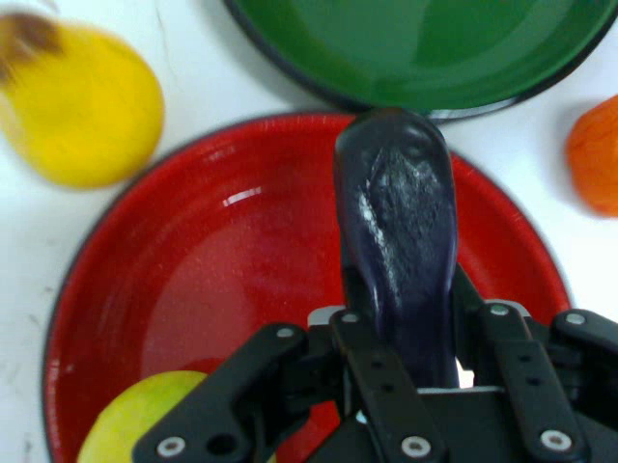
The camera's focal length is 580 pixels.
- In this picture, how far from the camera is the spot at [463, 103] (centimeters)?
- 28.2cm
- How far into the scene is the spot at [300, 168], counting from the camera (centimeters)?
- 28.3cm
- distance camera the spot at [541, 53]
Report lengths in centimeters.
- 29.2cm
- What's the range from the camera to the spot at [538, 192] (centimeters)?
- 30.5cm
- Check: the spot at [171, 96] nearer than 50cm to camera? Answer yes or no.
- yes
